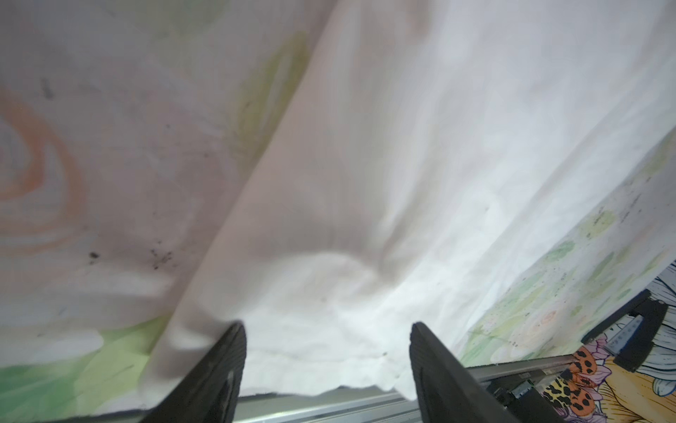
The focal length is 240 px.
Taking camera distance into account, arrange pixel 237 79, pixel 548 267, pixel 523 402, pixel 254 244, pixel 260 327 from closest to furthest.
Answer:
pixel 237 79, pixel 254 244, pixel 260 327, pixel 548 267, pixel 523 402

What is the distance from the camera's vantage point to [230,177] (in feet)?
0.25

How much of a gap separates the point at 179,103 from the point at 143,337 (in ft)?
0.28

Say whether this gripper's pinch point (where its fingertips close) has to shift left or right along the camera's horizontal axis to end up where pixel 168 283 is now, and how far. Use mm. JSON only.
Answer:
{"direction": "left", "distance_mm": 57}

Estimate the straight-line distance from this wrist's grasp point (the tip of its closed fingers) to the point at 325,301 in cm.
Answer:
2.2

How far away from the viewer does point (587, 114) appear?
10.6 cm

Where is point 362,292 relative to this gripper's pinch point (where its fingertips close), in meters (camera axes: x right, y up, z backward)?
(0.017, 0.009, -0.026)

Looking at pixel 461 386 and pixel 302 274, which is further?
pixel 302 274

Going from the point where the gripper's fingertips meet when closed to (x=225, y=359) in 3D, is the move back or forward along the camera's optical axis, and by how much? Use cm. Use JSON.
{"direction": "back", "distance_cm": 2.1}

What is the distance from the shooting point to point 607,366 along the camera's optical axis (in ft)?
1.75

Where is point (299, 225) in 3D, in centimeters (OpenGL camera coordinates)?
(-1.2, -0.7, -9.0)

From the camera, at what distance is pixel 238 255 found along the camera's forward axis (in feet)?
0.29

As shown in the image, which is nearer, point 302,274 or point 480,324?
point 302,274

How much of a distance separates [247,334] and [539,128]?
0.15m

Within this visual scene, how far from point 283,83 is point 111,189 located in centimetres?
5.5

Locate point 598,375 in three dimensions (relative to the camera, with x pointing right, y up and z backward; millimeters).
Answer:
(611, -365, -542)

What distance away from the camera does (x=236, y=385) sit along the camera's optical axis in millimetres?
82

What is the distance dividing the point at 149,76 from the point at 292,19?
3.8 cm

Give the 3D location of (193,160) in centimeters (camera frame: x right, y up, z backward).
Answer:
(-4.0, 1.2, -6.9)

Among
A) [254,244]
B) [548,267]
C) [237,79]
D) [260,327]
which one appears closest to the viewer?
[237,79]

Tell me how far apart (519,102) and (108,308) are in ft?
0.53

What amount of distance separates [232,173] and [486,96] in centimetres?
8.9

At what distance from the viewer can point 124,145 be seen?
6.2 cm

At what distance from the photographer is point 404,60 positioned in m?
0.07

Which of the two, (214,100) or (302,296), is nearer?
(214,100)

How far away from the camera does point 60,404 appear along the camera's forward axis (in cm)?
9.2

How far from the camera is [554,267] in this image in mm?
219
